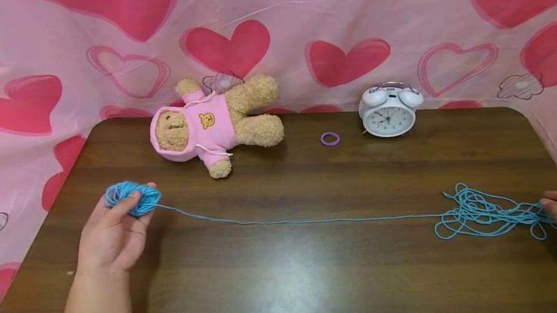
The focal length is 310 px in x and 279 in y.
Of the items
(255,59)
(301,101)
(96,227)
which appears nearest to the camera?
(96,227)

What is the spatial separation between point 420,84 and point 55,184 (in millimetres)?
767

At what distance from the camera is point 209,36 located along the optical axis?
524 millimetres

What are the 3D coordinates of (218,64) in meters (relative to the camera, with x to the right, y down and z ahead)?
(-0.117, -0.199, 0.596)

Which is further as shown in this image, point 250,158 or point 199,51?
point 250,158

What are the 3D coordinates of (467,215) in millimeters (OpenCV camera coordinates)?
(341, 117, 554)

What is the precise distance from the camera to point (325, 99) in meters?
0.656

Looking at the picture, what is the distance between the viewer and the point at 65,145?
2.191 feet

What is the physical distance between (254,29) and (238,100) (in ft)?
0.521

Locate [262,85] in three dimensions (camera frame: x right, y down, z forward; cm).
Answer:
(-3.0, -14.9, 57.0)

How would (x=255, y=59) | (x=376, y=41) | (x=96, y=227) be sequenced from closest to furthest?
(x=96, y=227) < (x=376, y=41) < (x=255, y=59)

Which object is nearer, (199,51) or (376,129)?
(199,51)

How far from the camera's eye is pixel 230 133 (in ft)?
2.020

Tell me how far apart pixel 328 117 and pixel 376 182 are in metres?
0.207

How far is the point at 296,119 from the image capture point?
0.725 m

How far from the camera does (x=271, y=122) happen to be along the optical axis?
1.858ft

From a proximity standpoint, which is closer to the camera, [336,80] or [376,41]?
[376,41]

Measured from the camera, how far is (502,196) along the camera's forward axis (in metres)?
0.563

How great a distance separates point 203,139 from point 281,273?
0.308 metres

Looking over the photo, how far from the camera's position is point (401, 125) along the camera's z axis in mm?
627

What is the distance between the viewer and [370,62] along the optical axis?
1.819ft

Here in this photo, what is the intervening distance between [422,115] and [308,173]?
31.8 centimetres

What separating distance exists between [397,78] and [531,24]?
233 mm
